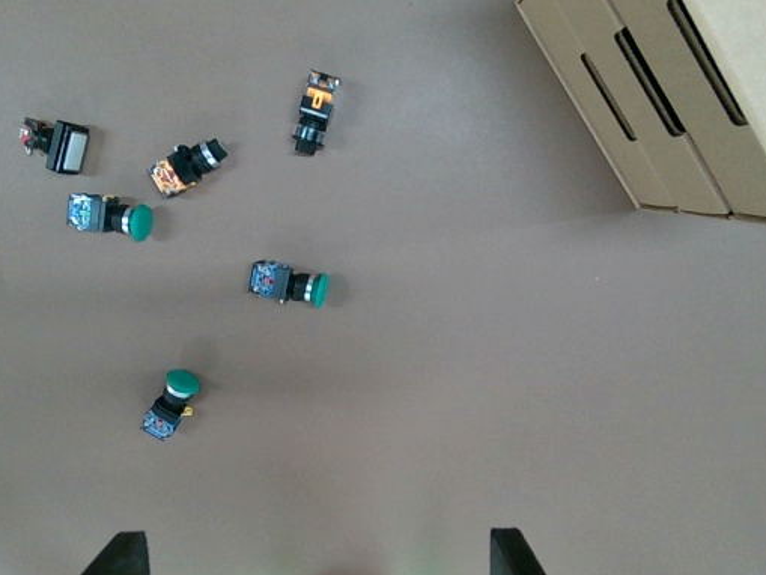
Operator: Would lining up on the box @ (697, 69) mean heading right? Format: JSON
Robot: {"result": true}
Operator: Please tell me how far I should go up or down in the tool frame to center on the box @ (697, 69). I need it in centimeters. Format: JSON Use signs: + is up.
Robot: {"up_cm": 19.7}
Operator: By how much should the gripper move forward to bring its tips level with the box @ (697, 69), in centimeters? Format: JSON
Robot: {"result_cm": 22.0}
